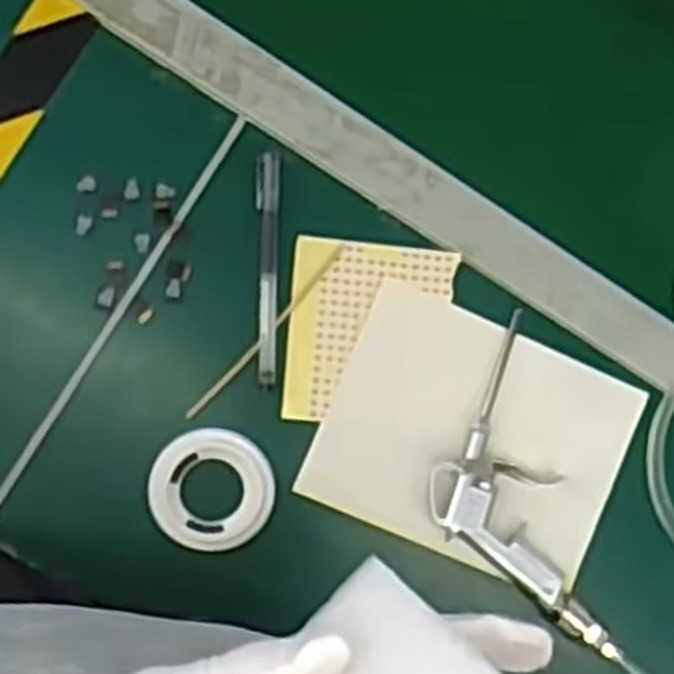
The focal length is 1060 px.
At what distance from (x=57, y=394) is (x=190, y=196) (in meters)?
0.144

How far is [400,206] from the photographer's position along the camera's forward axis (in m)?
0.678

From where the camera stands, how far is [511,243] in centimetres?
67.7

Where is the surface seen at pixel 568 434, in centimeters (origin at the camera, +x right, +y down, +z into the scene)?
(14.8, 6.2, 66.7)

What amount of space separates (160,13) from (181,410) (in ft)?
0.792

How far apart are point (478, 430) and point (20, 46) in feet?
1.187

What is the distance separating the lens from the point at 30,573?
0.631 metres

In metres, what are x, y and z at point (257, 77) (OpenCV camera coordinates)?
(-0.049, -0.160, 0.676)

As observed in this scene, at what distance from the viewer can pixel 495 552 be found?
0.651m

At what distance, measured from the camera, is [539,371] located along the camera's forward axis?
0.670 meters

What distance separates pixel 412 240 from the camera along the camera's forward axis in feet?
2.221

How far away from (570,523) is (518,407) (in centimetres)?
8.2

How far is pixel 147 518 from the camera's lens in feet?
2.101

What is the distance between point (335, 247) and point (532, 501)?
203 millimetres

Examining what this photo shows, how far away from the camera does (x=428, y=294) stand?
26.46 inches

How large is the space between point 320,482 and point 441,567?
9.3 cm

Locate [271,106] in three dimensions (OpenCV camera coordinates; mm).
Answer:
(-40, -142, 674)

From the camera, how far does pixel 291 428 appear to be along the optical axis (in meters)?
0.659
